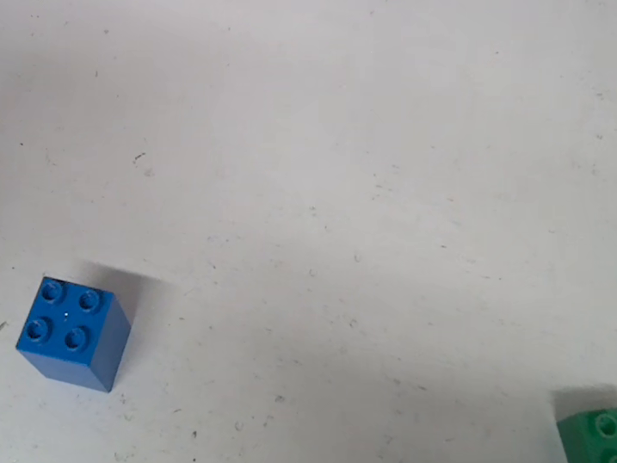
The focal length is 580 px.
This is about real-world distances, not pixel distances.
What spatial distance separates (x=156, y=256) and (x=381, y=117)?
14.8 cm

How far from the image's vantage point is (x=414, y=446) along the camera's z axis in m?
0.256

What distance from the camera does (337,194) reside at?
1.037ft

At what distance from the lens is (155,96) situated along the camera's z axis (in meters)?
0.337

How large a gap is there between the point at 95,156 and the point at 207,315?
4.28 inches

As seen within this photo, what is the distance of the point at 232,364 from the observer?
265mm

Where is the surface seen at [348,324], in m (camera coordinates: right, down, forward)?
(0.019, 0.043, 0.281)

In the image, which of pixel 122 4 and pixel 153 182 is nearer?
pixel 153 182

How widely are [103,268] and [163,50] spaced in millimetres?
138

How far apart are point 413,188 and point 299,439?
141mm

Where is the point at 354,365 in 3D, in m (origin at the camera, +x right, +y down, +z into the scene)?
(0.021, 0.060, 0.271)

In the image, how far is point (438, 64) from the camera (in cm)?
36.6

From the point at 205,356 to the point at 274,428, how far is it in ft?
0.148

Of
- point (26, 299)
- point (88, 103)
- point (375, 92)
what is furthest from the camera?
point (375, 92)

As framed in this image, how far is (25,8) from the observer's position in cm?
36.2

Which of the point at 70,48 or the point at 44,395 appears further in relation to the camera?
the point at 70,48

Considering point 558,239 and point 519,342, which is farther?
point 558,239

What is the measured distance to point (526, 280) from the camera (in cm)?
30.2

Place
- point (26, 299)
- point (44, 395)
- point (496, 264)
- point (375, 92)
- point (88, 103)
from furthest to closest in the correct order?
1. point (375, 92)
2. point (88, 103)
3. point (496, 264)
4. point (26, 299)
5. point (44, 395)

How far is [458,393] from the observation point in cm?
26.9

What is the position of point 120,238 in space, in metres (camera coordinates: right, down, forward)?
(-0.097, 0.004, 0.292)

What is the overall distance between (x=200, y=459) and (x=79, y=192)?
0.147m

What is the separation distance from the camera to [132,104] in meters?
0.333
